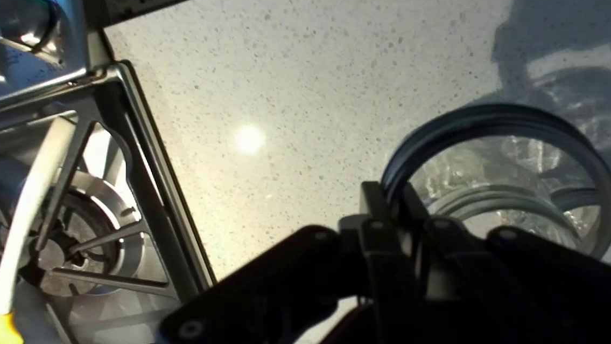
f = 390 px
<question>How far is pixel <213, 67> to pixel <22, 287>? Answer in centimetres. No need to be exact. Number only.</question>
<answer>33</answer>
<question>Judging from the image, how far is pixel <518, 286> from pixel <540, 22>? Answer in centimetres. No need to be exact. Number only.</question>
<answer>29</answer>
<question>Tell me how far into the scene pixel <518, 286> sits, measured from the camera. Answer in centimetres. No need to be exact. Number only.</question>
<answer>9</answer>
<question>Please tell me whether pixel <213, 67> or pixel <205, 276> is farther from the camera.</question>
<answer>pixel <205, 276></answer>
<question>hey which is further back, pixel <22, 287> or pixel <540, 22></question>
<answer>pixel <22, 287></answer>
